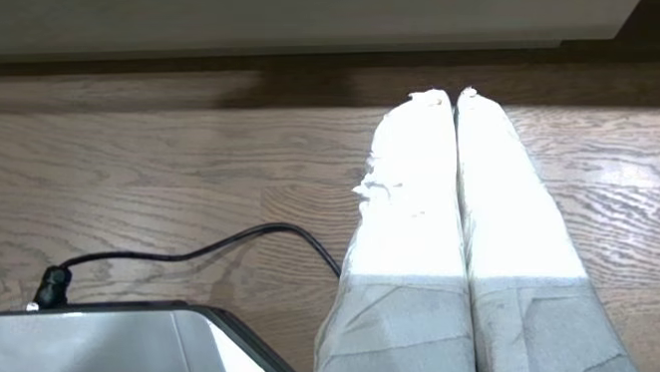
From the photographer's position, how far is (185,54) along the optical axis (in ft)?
2.873

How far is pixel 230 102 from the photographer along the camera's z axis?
0.916 metres

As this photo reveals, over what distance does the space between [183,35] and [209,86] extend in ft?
0.415

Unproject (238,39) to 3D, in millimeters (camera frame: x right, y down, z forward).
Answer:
(-110, -182, 806)

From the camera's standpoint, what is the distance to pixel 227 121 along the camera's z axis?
2.990 feet

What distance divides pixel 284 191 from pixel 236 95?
0.513 ft

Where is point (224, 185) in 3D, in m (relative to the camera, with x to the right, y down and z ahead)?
(-0.138, -0.002, 0.896)

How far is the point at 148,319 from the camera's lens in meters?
0.620

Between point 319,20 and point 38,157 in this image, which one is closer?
point 319,20

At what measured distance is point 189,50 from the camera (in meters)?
0.857

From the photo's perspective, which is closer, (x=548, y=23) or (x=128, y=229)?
(x=548, y=23)

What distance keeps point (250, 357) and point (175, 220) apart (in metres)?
0.338

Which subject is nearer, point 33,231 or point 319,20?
point 319,20

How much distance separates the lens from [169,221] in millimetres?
899

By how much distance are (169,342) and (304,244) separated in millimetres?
280

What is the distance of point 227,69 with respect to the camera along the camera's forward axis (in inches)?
36.42

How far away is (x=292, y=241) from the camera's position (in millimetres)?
866

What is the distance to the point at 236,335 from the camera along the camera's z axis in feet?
2.024

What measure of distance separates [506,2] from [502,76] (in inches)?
7.85

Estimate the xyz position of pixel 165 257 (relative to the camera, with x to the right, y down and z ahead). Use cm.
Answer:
(-21.5, 9.5, 89.2)

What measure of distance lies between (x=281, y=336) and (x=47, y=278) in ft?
0.961
